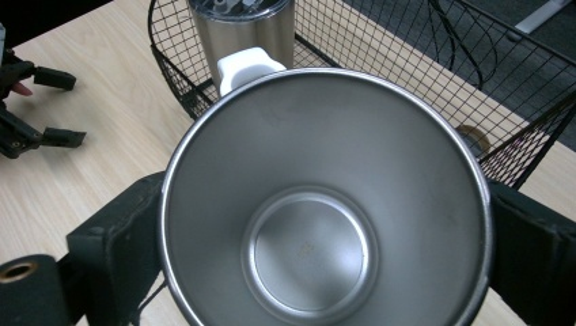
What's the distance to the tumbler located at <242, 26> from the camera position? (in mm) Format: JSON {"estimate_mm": 221}
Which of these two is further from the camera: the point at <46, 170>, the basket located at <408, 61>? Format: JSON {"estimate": "basket located at <408, 61>"}
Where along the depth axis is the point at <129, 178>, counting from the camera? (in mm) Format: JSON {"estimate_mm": 344}
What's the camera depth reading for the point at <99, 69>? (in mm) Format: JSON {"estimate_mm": 415}
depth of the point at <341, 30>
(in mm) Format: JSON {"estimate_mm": 459}
